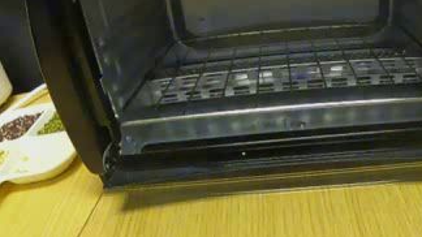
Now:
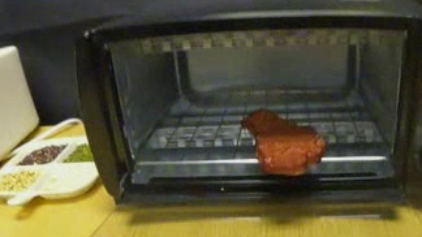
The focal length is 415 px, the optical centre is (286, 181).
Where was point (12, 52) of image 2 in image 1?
out of view
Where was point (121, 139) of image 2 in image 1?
[99, 96]
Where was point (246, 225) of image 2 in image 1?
[280, 201]
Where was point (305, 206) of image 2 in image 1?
[353, 170]
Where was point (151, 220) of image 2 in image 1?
[151, 203]
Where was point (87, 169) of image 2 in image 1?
[63, 141]
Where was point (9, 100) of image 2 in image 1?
out of view
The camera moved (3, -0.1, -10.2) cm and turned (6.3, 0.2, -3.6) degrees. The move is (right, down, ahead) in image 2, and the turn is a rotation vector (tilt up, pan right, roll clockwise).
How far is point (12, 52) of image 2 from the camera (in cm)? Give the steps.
Same point in image 1: out of view, so can't triangulate
Estimated depth ≈ 52.1 cm
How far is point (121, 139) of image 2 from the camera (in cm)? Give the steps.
Same point in image 1: (99, 96)
Lens distortion: too large to triangulate
Estimated depth ≈ 37.0 cm
